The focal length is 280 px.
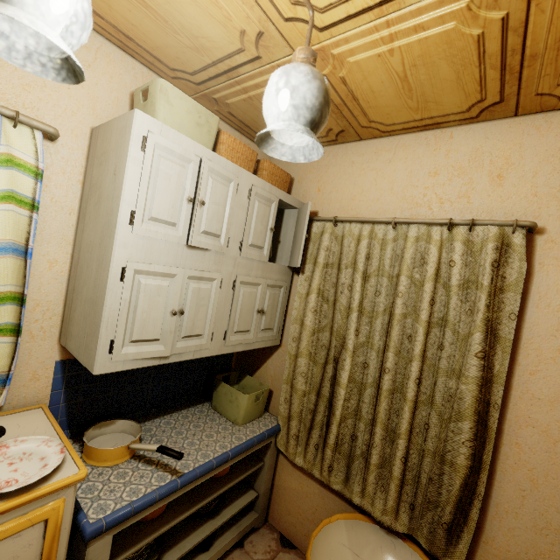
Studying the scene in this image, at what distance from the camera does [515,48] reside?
1.08 metres

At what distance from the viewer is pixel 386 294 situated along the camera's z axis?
1726mm

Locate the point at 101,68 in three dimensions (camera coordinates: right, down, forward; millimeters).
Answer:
(-907, -1071, 1419)

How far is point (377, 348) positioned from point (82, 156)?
76.4 inches

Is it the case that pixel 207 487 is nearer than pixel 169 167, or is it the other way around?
pixel 169 167

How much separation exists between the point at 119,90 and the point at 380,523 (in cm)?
286

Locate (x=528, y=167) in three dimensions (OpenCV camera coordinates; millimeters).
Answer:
(1249, -566, 1410)

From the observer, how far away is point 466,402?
1355 mm

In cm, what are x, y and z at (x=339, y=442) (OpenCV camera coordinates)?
(37, 100, 173)

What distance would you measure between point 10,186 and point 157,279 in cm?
66

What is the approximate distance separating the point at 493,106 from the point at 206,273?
1700mm

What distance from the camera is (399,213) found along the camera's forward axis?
69.7 inches

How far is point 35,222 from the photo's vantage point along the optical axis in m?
1.27

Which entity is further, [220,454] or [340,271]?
[340,271]

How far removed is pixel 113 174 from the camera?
4.00 ft

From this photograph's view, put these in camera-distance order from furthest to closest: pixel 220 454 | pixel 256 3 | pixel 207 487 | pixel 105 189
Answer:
pixel 207 487, pixel 220 454, pixel 105 189, pixel 256 3

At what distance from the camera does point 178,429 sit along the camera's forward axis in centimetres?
180

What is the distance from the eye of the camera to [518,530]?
132 cm

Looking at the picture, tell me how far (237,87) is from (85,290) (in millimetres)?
1376

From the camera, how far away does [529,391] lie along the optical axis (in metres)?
1.34

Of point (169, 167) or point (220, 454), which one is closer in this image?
point (169, 167)

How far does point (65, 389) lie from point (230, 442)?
98cm

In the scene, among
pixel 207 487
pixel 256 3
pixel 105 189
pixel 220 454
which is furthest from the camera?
pixel 207 487
